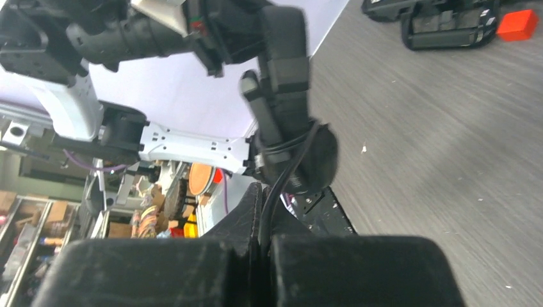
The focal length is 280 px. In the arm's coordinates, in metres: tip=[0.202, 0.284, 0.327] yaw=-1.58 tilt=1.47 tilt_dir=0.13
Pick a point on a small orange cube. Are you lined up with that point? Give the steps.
Small orange cube: at (519, 22)
Spot straight below the gripper: (489, 254)
Gap right in the image ≈ 0.128 m
Gap up in the image ≈ 0.238 m
Image right, in the arm's axes = (cos(yaw), sin(yaw)) = (cos(-1.58), sin(-1.58)) = (-0.009, -1.000)
Image up, in the arm's axes = (-sin(yaw), cos(yaw)) = (1.000, -0.009)
Move = gap right × image right + gap up × image up = 0.128 × (-0.009, -1.000) + 0.238 × (1.000, -0.009) = (0.237, -0.130) m
New position = tip + move = (0.202, 0.284) + (0.237, -0.130) = (0.439, 0.154) m
Distance to move = √(0.237² + (-0.130)²) = 0.270 m
Lined up (within 0.02 m)? 0.270 ≥ 0.02, so no
